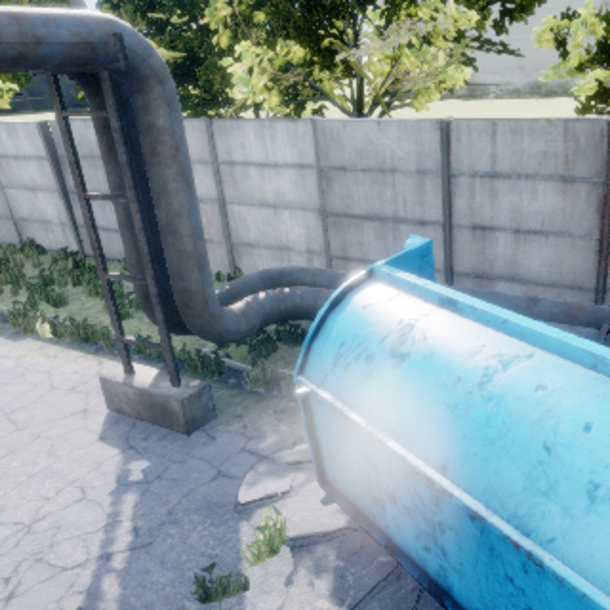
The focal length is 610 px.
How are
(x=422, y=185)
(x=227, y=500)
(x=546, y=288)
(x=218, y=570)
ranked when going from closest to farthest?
(x=218, y=570) → (x=227, y=500) → (x=546, y=288) → (x=422, y=185)

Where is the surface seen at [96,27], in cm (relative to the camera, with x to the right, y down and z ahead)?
(-221, -301, 741)

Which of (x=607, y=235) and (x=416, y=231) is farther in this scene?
(x=416, y=231)

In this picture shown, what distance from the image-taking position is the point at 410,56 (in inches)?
564

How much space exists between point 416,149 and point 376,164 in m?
0.93

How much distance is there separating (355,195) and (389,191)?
81 centimetres

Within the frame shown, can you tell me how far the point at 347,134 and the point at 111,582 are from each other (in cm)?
884

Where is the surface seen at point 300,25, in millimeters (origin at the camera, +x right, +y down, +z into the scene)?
(29, -5949, 13826)

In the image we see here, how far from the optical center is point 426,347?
4914 mm

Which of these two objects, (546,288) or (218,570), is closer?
(218,570)

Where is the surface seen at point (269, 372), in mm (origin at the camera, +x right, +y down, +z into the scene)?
(-505, 1134, 10065)

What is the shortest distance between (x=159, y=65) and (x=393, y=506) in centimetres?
605

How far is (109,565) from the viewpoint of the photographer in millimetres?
6695

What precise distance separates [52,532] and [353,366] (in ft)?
14.4

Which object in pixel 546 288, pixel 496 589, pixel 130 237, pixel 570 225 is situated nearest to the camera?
pixel 496 589

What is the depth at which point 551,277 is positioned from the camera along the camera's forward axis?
34.7 ft

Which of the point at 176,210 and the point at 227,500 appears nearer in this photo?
the point at 227,500

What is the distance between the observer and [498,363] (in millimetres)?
4365

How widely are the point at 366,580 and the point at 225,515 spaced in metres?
1.95

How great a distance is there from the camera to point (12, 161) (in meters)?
19.1

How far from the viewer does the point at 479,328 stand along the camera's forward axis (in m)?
4.84

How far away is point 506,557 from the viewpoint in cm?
378

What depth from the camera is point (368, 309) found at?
5734 millimetres
